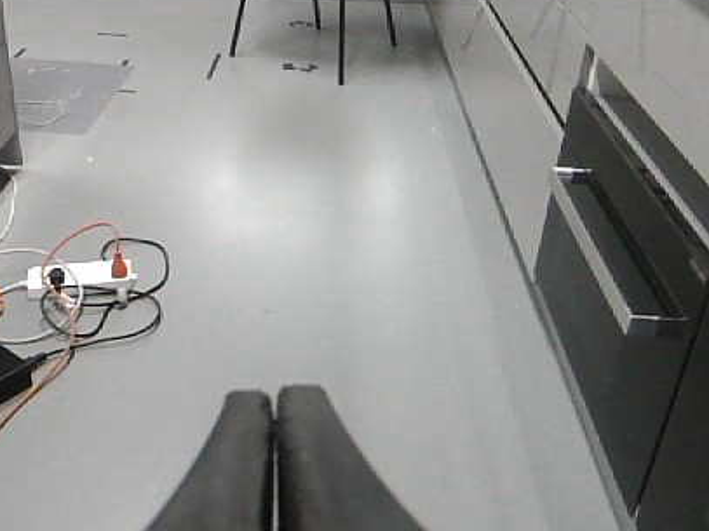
From the surface at (223, 505) to the surface at (333, 204) it is 2.1 meters.
Of the surface at (443, 303) and the surface at (333, 204), the shallower in depth is the surface at (443, 303).
Straight-line distance, the surface at (443, 303) to the surface at (136, 455): 0.7 meters.
In this image, the depth of the surface at (284, 131) is roughly 2.6 meters.
